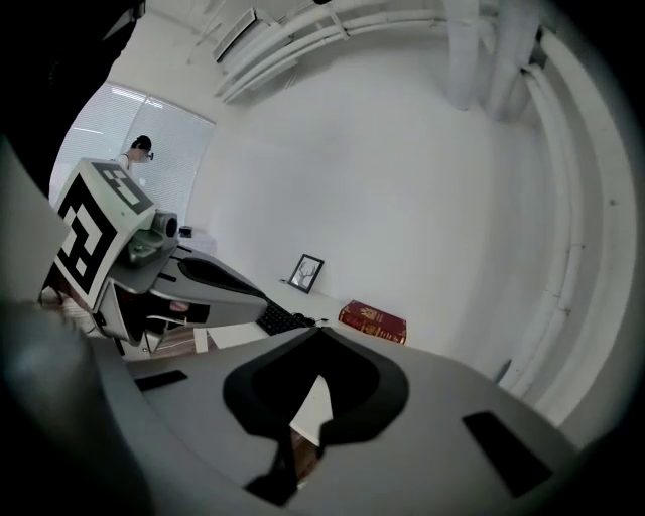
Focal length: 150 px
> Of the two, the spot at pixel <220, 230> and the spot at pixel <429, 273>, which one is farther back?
The spot at pixel <220, 230>, it's more distant.
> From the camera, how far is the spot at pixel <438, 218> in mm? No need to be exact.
Roughly 560 millimeters.
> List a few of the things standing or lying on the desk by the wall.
Picture frame, thick book, keyboard, mouse
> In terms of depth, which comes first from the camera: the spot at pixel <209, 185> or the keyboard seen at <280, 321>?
The keyboard seen at <280, 321> is closer.
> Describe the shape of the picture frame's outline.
The picture frame is rectangular.
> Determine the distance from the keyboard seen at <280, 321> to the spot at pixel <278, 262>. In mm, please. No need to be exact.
Roughly 625 millimeters.
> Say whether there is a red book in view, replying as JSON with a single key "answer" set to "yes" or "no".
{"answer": "yes"}
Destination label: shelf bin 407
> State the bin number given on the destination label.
Bin 407
